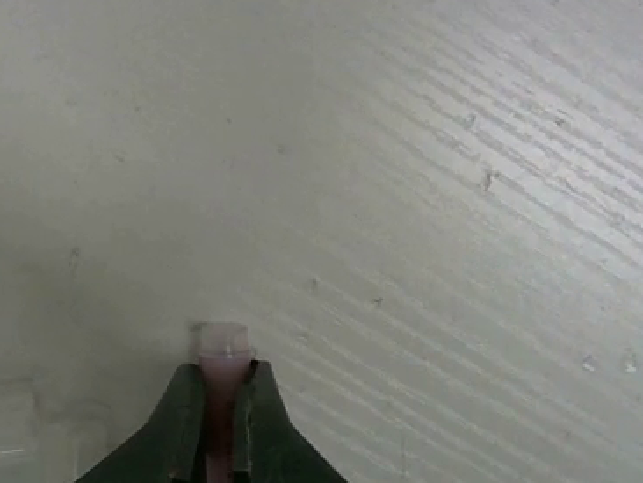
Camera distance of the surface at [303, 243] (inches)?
6 in, roughly.
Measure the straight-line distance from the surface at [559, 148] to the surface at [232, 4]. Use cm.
About 7 cm, straight-line.
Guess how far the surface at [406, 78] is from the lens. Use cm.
14 cm, roughly.
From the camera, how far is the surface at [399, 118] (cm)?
I'd say 14 cm.
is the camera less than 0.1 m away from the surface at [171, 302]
Nope
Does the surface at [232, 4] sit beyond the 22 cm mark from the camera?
Nope
